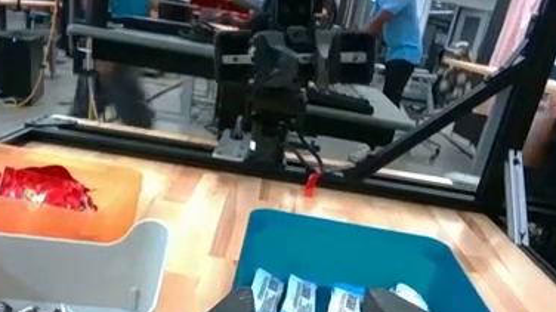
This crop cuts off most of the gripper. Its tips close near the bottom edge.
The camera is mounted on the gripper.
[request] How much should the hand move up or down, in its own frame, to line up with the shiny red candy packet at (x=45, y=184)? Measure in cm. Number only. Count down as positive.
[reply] +5.9
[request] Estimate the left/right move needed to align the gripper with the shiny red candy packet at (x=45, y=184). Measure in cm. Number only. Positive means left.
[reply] +21.4
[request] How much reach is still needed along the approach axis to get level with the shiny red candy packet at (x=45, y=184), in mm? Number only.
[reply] 324
